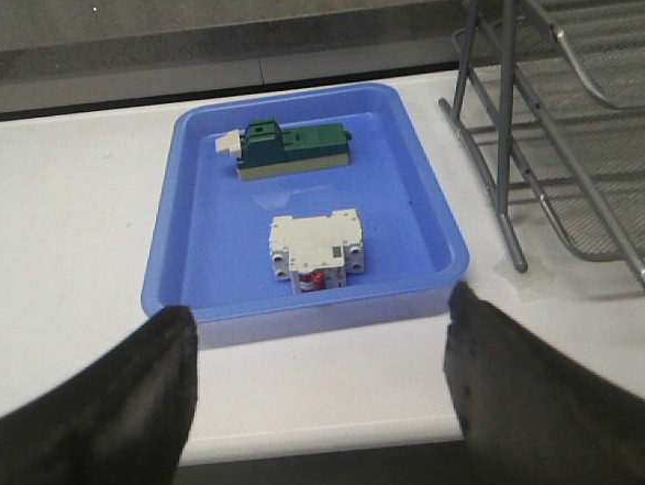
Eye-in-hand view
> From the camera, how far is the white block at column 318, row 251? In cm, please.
42.9 cm.
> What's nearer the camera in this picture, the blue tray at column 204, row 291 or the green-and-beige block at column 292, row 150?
The blue tray.
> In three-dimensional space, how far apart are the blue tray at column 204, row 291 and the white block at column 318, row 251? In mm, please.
104 mm.
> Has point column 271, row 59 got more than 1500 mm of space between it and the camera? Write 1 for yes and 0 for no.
0
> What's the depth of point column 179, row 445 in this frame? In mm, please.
106 mm.
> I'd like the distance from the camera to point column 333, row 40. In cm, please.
64.5 cm.
